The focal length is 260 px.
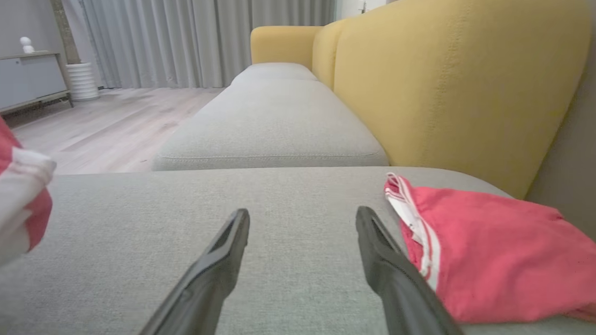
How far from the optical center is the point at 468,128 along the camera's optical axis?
1.727ft

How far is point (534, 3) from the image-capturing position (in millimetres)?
448

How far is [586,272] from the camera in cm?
20.4

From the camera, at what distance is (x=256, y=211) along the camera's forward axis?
0.958 ft

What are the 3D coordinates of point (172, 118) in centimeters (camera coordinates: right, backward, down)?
(-101.2, -216.9, -39.4)

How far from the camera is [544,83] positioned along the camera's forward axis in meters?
0.49

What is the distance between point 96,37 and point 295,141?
3898 millimetres

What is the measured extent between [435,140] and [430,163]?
51 millimetres

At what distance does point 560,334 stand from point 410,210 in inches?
5.73

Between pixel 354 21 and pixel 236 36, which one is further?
pixel 236 36

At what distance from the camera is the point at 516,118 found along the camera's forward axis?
1.696 feet

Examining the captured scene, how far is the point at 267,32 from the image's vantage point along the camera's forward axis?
2.63m

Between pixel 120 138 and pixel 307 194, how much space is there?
72.39 inches

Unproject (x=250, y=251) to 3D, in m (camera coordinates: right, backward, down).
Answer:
(-0.043, -0.234, 0.076)

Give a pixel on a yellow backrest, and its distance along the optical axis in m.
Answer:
[454,77], 0.497 m

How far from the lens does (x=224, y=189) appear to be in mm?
343

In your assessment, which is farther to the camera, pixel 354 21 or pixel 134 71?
pixel 134 71

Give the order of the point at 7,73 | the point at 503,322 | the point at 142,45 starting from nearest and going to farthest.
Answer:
the point at 503,322 → the point at 7,73 → the point at 142,45
